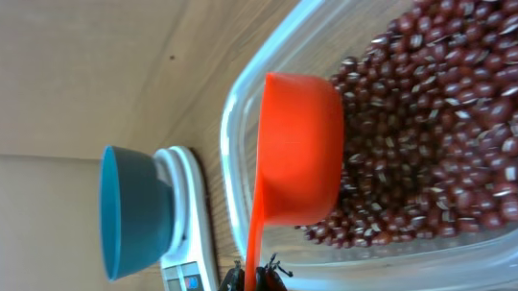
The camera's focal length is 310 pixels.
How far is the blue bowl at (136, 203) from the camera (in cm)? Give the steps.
Real span ≈ 13.8 cm
Edge pixels: (136, 152), (136, 271)
Apparent span = 271 − 152 = 119 px
Distance = focal length × real span / apparent span = 310 × 13.8 / 119 = 35.9 cm
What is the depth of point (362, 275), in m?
0.113
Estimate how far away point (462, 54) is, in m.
0.114
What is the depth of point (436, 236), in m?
0.125
